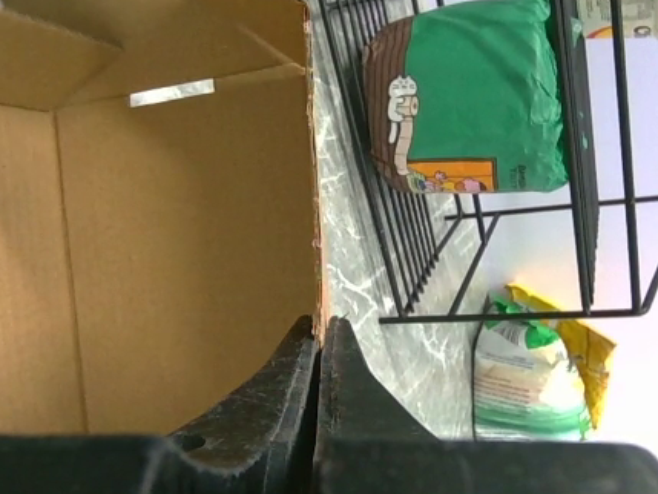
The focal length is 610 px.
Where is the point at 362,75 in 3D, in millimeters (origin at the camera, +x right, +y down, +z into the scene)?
(22, -111, 393)

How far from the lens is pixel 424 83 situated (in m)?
0.37

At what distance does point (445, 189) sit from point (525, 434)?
324 mm

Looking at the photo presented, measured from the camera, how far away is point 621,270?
645 mm

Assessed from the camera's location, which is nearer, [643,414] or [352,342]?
[352,342]

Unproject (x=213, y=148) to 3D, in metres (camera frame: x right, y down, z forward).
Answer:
(-0.034, -0.029, 0.178)

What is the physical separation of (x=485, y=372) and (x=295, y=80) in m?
0.52

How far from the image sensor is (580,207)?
0.35 meters

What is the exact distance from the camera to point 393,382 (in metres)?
0.44

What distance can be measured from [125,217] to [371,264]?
0.25 metres

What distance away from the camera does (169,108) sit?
0.18m

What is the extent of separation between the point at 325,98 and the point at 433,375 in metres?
0.27

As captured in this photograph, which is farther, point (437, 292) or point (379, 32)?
point (437, 292)

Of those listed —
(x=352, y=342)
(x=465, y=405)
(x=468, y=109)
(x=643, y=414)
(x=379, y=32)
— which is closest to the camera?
(x=352, y=342)

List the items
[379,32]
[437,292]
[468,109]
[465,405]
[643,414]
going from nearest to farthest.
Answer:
[468,109]
[379,32]
[437,292]
[465,405]
[643,414]

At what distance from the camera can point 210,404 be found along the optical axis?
0.599 feet

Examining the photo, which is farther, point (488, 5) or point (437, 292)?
point (437, 292)

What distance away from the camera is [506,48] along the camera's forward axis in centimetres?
34.7

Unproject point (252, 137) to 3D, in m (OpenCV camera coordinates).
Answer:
(-0.022, -0.031, 0.174)

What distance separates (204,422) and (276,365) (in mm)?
26

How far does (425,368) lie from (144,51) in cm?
39.2

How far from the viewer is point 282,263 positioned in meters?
0.17

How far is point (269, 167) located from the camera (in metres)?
0.17
